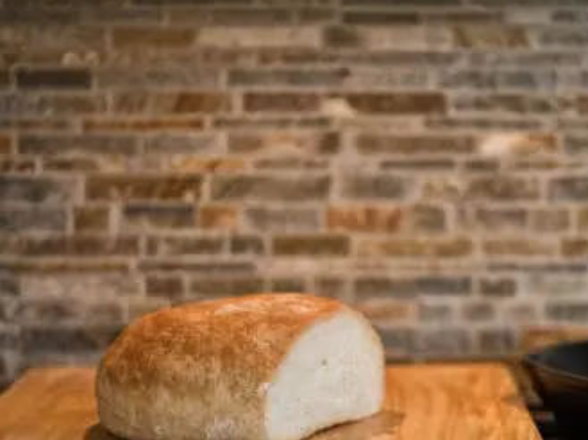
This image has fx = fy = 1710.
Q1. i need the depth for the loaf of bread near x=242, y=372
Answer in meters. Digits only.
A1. 1.20

